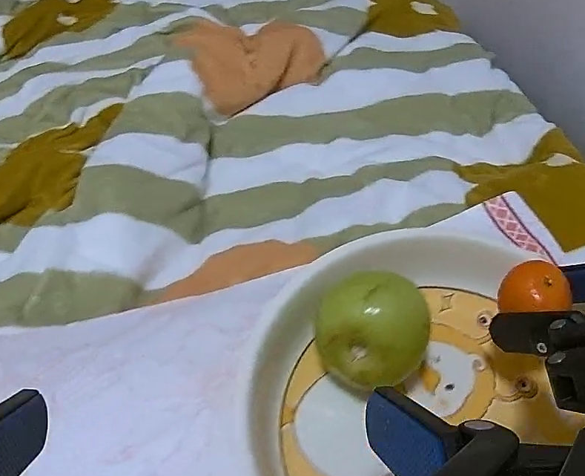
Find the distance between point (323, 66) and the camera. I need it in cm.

It's about 80.5 cm away.

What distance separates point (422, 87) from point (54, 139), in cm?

Estimated: 51.3 cm.

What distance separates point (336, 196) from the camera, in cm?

Approximately 60.7 cm.

